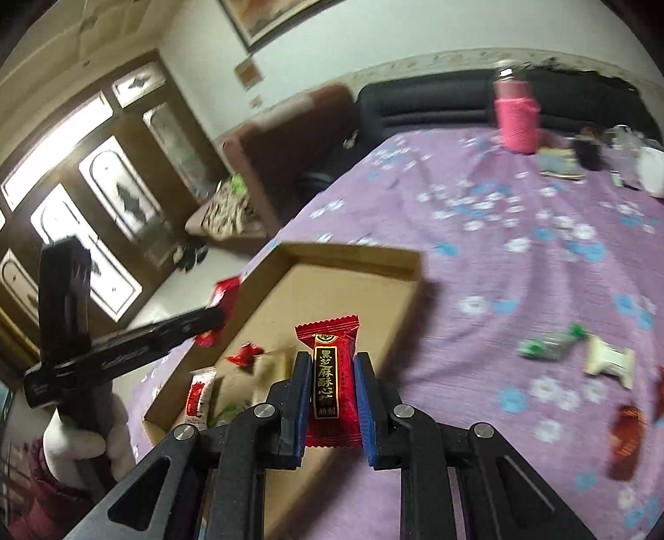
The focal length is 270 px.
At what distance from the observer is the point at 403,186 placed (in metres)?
0.42

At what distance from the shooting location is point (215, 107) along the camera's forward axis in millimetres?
2412

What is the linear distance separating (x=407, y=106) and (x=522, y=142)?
1127mm

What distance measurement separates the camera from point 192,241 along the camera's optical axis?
278.9cm

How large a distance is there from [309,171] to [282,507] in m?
1.47

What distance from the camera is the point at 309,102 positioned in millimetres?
1369

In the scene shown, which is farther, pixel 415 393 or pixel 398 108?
pixel 398 108

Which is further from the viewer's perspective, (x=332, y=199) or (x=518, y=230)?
(x=332, y=199)

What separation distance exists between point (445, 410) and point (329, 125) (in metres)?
1.68

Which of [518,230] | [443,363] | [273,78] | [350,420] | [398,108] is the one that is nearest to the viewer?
[350,420]

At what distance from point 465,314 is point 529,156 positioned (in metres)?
0.39

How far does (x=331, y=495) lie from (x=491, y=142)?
623mm

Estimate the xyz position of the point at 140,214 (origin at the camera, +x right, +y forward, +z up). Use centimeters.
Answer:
(-210.5, 234.2, 66.2)

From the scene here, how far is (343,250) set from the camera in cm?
30.6

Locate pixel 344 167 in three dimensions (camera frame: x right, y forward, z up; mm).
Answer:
(67, 1344, 544)

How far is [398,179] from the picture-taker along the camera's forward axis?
444 mm

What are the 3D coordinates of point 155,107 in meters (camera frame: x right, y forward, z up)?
(-2.010, 2.143, 1.931)

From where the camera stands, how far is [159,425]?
0.749 feet

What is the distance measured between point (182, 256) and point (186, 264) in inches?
7.07

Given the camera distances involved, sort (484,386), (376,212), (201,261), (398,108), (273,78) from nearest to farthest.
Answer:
(484,386) < (376,212) < (398,108) < (273,78) < (201,261)

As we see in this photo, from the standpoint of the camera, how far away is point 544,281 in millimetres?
199

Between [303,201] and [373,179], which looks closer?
[373,179]

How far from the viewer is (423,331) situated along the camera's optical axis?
225mm
